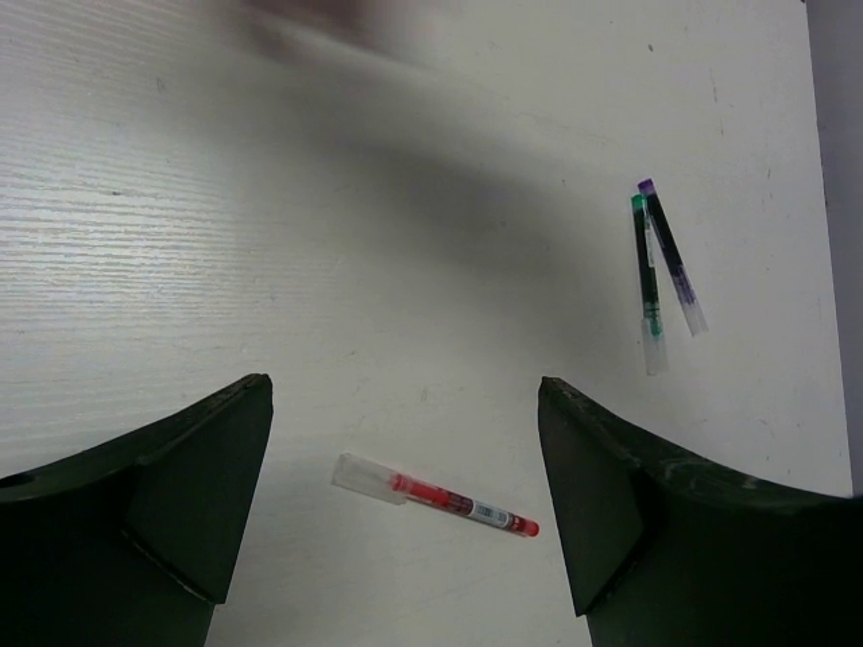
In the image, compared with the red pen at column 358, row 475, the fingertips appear higher.
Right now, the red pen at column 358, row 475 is 13 centimeters from the gripper tips.
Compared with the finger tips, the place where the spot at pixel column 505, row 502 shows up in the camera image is lower.
